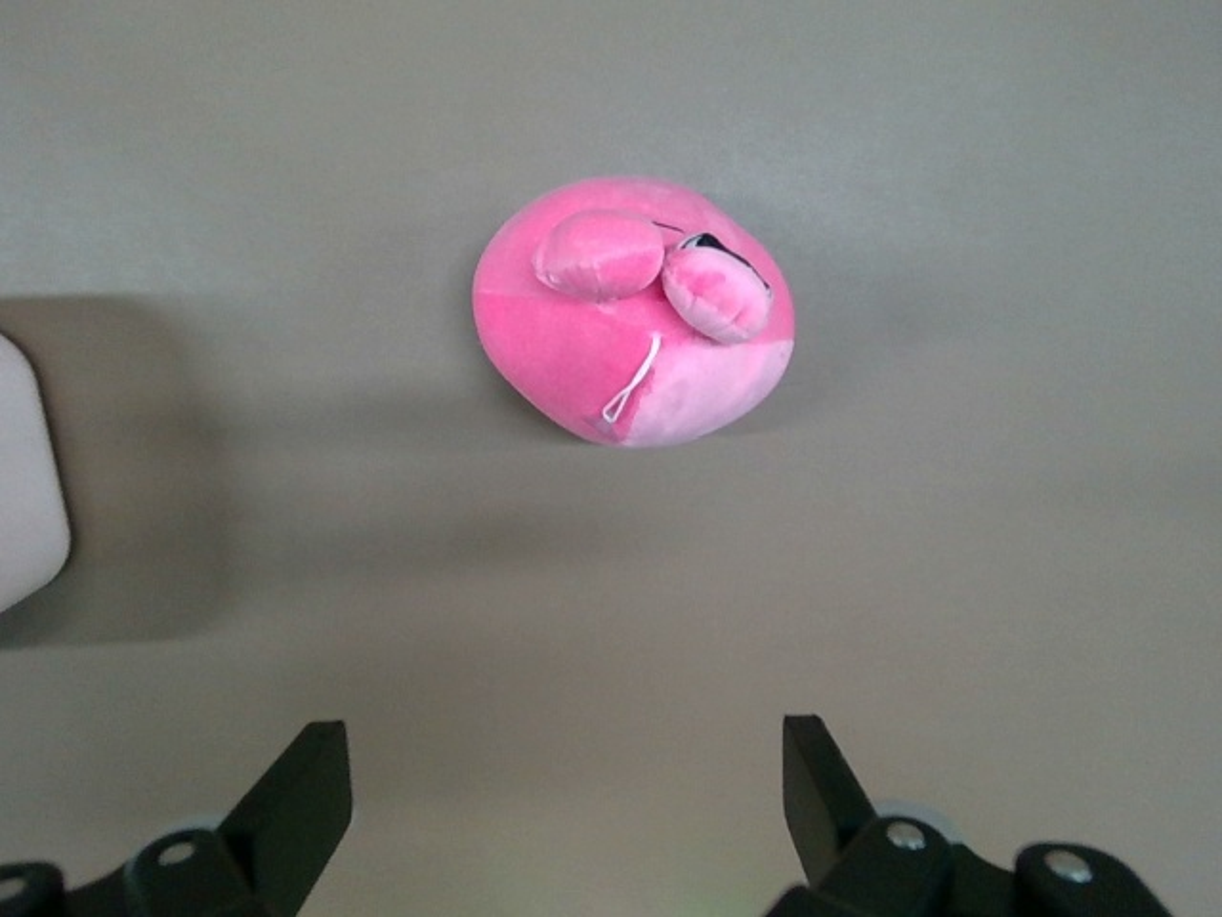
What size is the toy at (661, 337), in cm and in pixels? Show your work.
Physical span ≈ 16.4 cm
Endpoints: (520, 214), (746, 411)
Apparent span = √((746 - 520)² + (411 - 214)²) = 300 px
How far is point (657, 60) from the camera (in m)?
0.466
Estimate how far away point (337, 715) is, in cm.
57.4
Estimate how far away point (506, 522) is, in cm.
53.7
